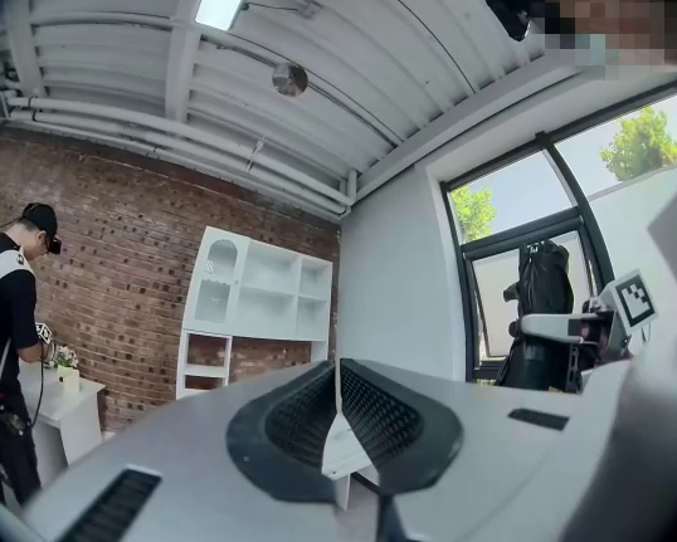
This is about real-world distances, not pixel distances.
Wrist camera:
(1) What distance is there between the spot at (452, 288) and the spot at (175, 394)? Answer in a sentence.
Solution: That's roughly 1.99 metres.
(2) Estimate depth: the spot at (452, 288). Tell me briefly.
Solution: Somewhere near 1.11 metres.
(3) the spot at (256, 316) further than 2.3 metres from cam
Solution: No
(4) the spot at (175, 394) further than 2.1 metres from cam
Solution: No
(5) For this image, determine the depth of the spot at (287, 328). Tell me briefly.
Solution: Depth: 1.32 metres.
(6) Who's farther from the camera here, the spot at (486, 118) or the spot at (266, 132)? Tell me briefly.
Solution: the spot at (266, 132)
(7) The spot at (266, 132) is how far from the spot at (256, 316)? Tell me briefly.
Solution: Approximately 1.58 metres.
(8) How far does the camera sit from the spot at (225, 171)? Answer in a sentence.
Solution: The spot at (225, 171) sits about 1.33 metres away.
